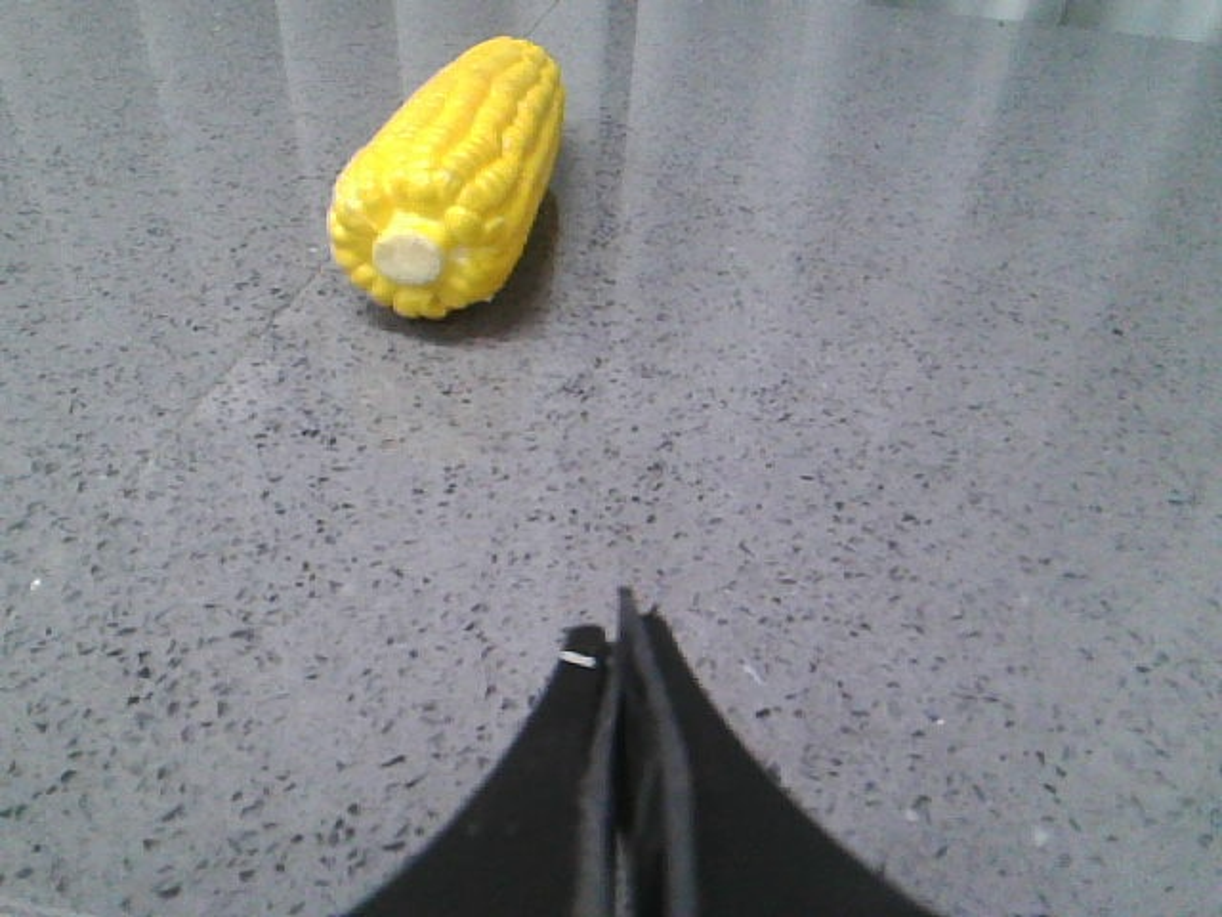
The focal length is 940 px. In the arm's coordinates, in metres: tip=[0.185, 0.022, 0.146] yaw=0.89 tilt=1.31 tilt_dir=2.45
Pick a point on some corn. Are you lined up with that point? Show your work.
Corn: at (434, 205)
Going straight down, the gripper lands at: (618, 871)
Error right in the image ≈ -0.046 m
Error up in the image ≈ 0.144 m
Image right, in the arm's axes = (cos(yaw), sin(yaw)) = (cos(0.89), sin(0.89)) = (0.629, 0.777)
Image up, in the arm's axes = (-sin(yaw), cos(yaw)) = (-0.777, 0.629)
Move = error right × image right + error up × image up = -0.046 × (0.629, 0.777) + 0.144 × (-0.777, 0.629) = (-0.141, 0.055) m
New position = tip + move = (0.185, 0.022) + (-0.141, 0.055) = (0.044, 0.077) m
Distance to move = √((-0.141)² + 0.055²) = 0.151 m
Lined up (within 0.02 m)? 0.151 ≥ 0.02, so no
